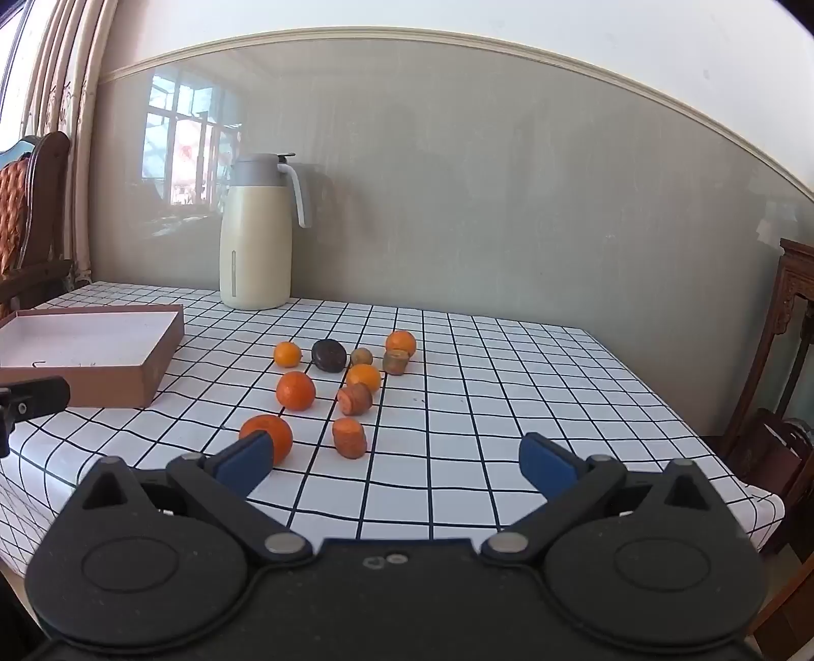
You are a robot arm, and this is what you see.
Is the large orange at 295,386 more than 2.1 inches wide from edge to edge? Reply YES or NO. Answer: NO
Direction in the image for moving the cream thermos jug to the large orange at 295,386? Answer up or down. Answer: Down
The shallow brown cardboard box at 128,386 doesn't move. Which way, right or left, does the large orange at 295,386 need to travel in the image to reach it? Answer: Left
